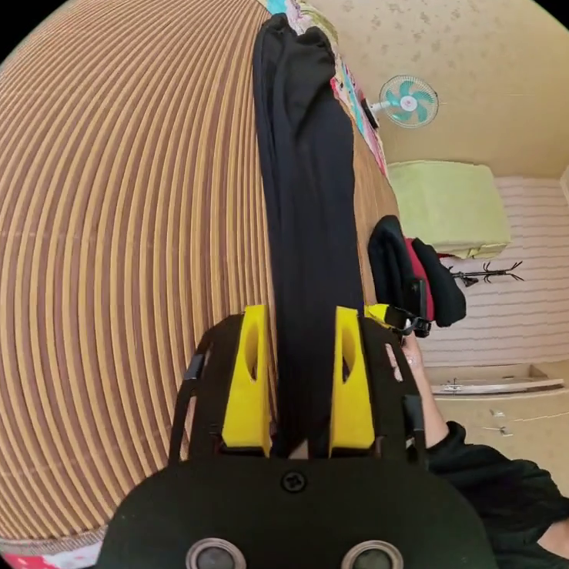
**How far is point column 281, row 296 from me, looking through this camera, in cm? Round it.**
23 cm.

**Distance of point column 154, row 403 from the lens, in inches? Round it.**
4 in.

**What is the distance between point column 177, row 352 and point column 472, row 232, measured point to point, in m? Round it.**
2.28 m.

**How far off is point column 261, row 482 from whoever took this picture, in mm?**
40 mm.

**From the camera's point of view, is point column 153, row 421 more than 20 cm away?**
No.

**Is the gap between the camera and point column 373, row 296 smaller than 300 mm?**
No.

